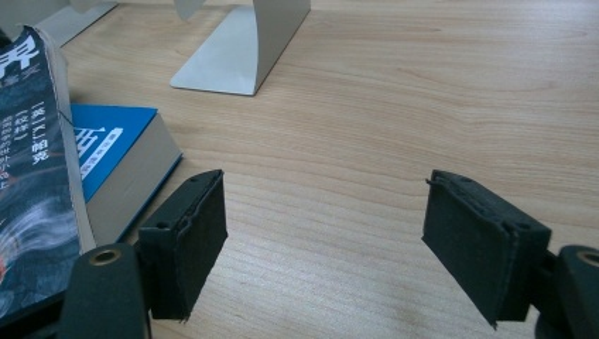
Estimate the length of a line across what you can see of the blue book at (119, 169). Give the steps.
Physical size ≈ 5.6 cm
Edges: (82, 175), (179, 160)
Size in the image = √((179 − 82)² + (175 − 160)²) = 98 px
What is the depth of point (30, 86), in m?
0.190
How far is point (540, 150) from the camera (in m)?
0.166
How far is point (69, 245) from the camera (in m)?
0.112
